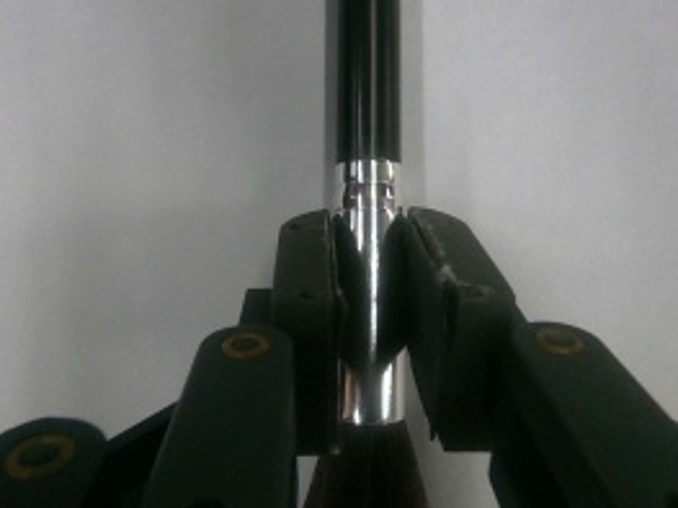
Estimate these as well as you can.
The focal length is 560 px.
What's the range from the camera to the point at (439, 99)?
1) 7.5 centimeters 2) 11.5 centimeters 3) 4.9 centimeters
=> 2) 11.5 centimeters
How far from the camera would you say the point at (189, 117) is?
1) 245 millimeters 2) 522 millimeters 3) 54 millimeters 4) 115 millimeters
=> 4) 115 millimeters
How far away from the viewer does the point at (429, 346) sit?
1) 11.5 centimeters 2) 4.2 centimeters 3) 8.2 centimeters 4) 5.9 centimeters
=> 3) 8.2 centimeters
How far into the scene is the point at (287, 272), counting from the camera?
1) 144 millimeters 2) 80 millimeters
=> 2) 80 millimeters
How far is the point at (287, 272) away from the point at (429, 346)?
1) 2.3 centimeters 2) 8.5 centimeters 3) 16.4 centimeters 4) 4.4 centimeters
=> 1) 2.3 centimeters
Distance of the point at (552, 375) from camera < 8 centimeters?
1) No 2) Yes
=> 2) Yes
